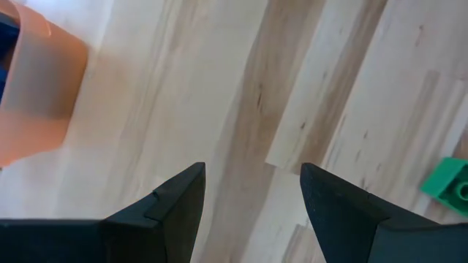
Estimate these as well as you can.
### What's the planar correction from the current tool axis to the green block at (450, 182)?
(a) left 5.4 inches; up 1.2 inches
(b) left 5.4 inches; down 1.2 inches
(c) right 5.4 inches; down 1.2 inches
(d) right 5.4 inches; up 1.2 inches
c

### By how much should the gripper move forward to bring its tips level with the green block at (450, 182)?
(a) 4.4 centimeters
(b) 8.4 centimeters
a

